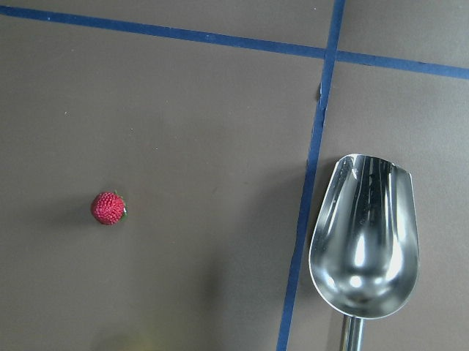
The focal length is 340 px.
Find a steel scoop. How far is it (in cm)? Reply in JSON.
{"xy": [363, 234], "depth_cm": 31.7}
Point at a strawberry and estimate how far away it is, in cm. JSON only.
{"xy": [109, 207], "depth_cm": 32.5}
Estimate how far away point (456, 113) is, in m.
0.33
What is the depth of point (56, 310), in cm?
35.9
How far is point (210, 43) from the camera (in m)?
0.34
